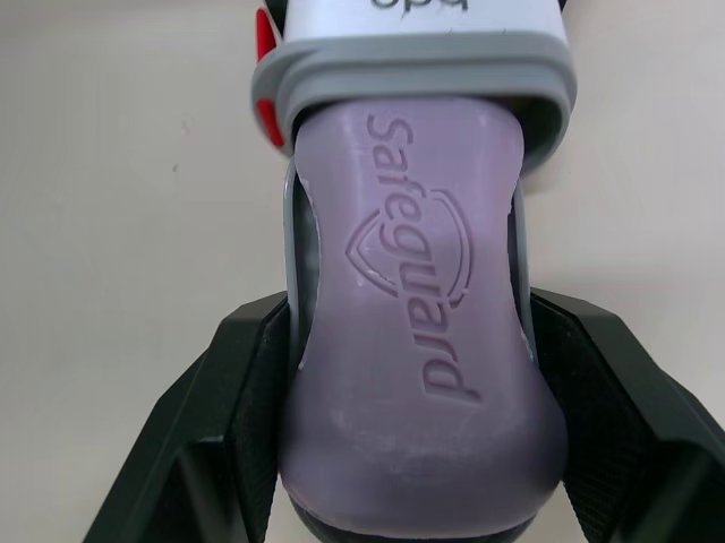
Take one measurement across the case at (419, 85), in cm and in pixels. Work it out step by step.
Physical span ≈ 6.2 cm
Endpoints: (252, 85), (576, 85)
Span in the image = 576 − 252 = 324 px
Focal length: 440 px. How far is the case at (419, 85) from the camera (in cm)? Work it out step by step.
Depth = focal length × physical span ÷ span in the image = 440 × 6.2 ÷ 324 = 8.4 cm
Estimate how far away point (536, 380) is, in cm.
7.2
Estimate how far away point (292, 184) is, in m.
0.09
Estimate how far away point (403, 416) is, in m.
0.07
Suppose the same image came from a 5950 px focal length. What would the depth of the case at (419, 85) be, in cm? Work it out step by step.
Depth = focal length × physical span ÷ span in the image = 5950 × 6.2 ÷ 324 = 113.9 cm
